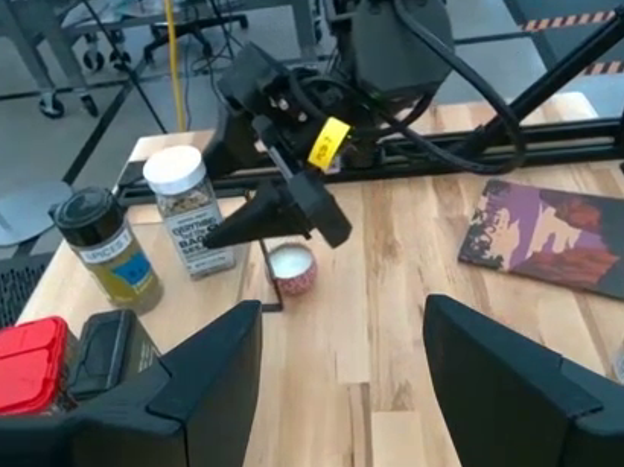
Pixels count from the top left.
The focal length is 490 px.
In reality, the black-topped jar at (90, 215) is 1.6 inches wide.
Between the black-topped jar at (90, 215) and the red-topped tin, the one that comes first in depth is the red-topped tin.
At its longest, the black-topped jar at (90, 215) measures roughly 4.4 inches.
